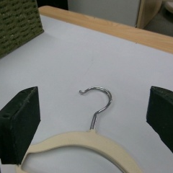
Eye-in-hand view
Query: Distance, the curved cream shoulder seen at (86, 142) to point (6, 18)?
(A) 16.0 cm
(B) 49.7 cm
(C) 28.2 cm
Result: (C) 28.2 cm
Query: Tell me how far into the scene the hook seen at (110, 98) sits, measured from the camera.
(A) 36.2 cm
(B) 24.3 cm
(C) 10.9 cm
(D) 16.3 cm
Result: (B) 24.3 cm
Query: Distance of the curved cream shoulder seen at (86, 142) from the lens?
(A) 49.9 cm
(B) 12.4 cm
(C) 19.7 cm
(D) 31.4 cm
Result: (C) 19.7 cm
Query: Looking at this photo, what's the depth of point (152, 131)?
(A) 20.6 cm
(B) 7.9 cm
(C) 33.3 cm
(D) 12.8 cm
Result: (A) 20.6 cm
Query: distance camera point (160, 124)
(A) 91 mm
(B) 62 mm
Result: (A) 91 mm
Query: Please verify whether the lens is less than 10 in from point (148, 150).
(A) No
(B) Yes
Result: (B) Yes
